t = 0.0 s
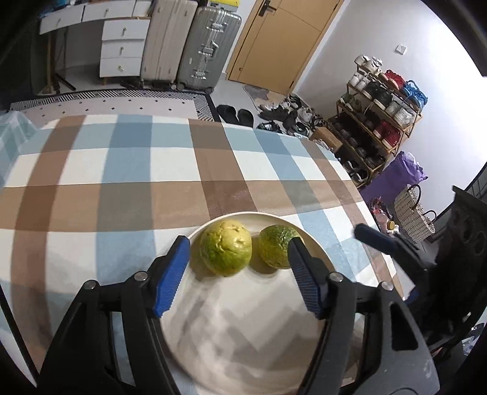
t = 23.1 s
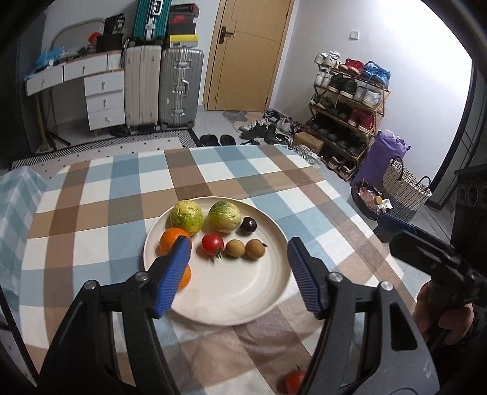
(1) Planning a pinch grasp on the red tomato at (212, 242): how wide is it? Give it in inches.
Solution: 1.3 in.
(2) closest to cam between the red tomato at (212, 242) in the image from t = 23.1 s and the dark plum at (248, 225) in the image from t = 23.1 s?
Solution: The red tomato.
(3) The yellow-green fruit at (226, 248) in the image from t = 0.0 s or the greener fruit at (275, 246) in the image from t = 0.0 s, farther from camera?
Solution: The greener fruit.
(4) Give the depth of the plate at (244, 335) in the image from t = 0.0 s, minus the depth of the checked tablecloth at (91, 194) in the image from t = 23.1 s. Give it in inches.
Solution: -6.0 in.
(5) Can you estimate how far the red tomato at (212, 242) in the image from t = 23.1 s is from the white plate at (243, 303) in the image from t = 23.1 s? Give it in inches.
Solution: 3.8 in.
